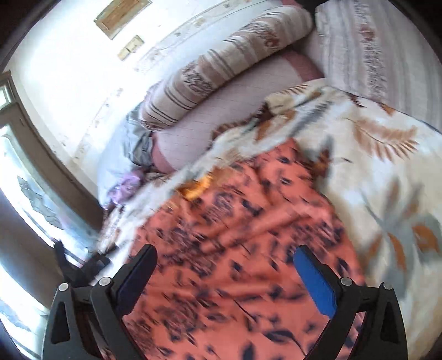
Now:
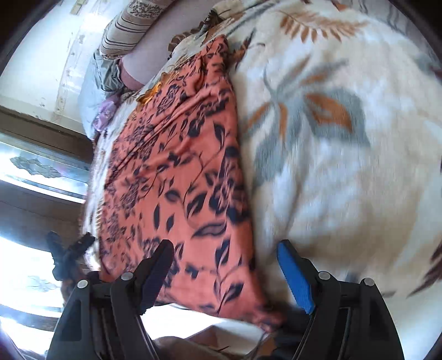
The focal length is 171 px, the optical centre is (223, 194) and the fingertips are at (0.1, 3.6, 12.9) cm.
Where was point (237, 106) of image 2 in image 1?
[347, 234]
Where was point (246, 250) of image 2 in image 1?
out of view
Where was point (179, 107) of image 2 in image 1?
[253, 220]
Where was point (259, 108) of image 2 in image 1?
[374, 239]
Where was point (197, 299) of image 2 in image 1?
out of view
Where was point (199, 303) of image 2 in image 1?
out of view
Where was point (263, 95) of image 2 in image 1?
[371, 224]
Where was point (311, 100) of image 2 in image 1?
[416, 232]
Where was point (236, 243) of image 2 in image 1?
out of view
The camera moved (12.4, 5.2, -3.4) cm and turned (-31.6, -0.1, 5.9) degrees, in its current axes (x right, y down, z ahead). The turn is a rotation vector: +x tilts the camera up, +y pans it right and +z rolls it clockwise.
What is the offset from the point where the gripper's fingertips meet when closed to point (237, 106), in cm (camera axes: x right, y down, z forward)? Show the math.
In image 1: (347, 234)
Lens distortion: too large to triangulate
Depth by eye ≈ 18.2 cm
Right of the camera ≈ 1.6 cm
Down from the camera ≈ -10.3 cm
Offset = (right, down, depth) - fingertips = (1.6, -10.3, 18.2) - (0.1, 3.6, 12.9) = (1.5, -13.9, 5.3) cm
Between the fingers? no
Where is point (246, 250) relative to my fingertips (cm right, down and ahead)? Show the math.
In image 1: out of view, so can't triangulate
Depth by eye ≈ 13.0 cm
Right of the camera ≈ 1.8 cm
Down from the camera ≈ 4.5 cm
Offset = (right, down, depth) - fingertips = (1.8, 4.5, 13.0) - (0.1, 3.6, 12.9) = (1.7, 0.9, 0.1) cm
Between the fingers? yes
